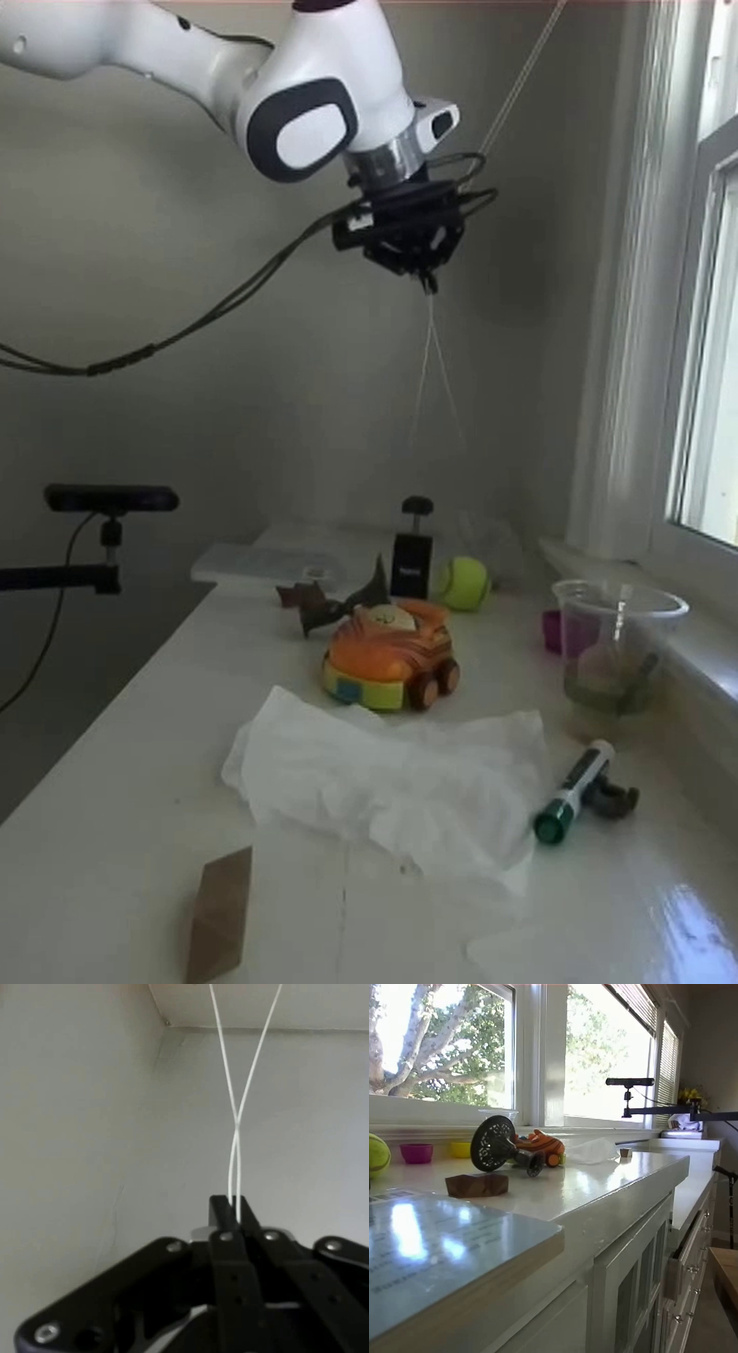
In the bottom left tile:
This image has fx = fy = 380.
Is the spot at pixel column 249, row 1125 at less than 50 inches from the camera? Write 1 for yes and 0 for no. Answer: 1
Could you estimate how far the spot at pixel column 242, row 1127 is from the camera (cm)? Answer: Close to 54.9 centimetres.
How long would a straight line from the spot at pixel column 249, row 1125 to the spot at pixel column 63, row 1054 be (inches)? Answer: ~10.9 inches
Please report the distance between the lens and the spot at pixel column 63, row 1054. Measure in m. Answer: I'd say 0.393 metres.
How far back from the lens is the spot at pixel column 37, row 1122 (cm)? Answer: It's roughly 36.7 centimetres from the lens.
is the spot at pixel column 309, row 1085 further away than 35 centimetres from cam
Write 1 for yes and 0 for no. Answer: 1
